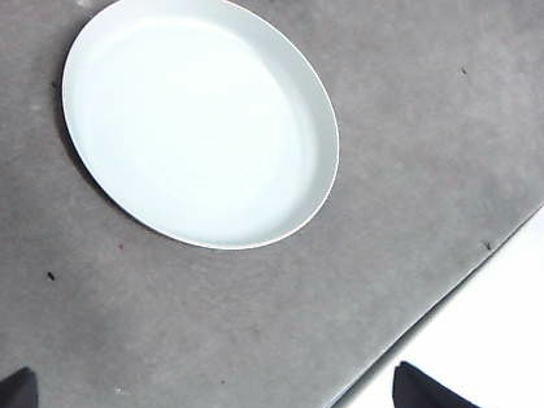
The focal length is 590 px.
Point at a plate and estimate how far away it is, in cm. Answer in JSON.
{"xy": [197, 116], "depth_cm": 39.2}
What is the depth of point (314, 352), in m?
0.366
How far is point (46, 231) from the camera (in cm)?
33.1
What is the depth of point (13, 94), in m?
0.354
